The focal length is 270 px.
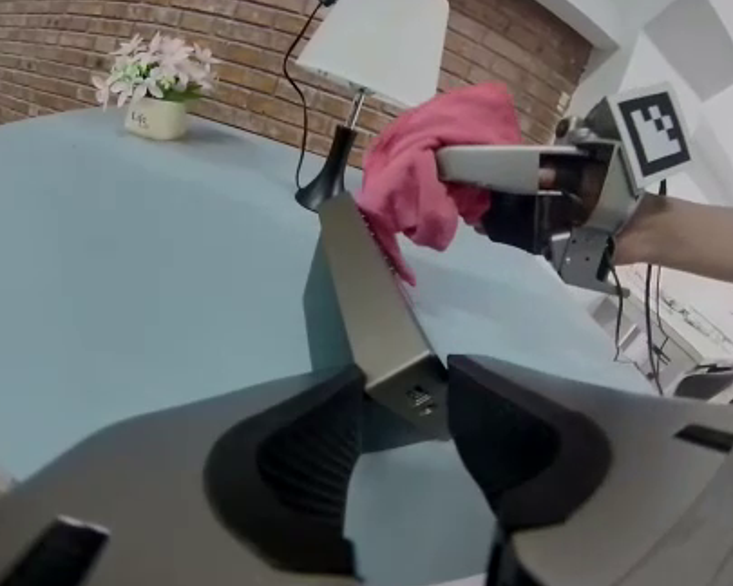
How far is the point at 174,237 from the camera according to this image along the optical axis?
24.7 centimetres

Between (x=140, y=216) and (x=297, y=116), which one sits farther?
(x=297, y=116)

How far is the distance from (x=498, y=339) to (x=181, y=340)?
0.306 metres

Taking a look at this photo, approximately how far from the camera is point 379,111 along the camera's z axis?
2.045 ft

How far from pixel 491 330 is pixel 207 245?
32.8 cm

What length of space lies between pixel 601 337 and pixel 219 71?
1.071 meters

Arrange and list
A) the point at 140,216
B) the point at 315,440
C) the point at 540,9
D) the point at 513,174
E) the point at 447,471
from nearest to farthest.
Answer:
the point at 315,440 < the point at 513,174 < the point at 447,471 < the point at 140,216 < the point at 540,9

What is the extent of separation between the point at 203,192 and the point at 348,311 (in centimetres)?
33.2

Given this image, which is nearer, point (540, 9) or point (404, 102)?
point (404, 102)

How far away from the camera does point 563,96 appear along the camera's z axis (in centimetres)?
56.6

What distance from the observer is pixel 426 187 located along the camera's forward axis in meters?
0.173

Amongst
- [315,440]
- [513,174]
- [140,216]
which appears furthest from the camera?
[140,216]

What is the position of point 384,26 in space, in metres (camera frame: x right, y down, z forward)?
(0.015, -0.302, 0.218)

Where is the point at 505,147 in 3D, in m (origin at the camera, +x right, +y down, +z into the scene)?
(0.088, -0.089, 0.142)

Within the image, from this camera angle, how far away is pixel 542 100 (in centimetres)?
58.1

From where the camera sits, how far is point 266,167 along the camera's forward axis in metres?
0.486

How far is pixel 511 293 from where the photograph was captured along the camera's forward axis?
40.6 cm

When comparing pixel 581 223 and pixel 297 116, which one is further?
pixel 297 116

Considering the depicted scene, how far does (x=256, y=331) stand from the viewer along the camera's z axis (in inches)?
8.28

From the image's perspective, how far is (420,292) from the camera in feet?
1.076

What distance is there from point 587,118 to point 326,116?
0.662 metres

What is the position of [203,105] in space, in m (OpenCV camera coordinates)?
(-0.478, -0.502, 0.595)

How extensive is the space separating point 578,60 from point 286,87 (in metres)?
0.889
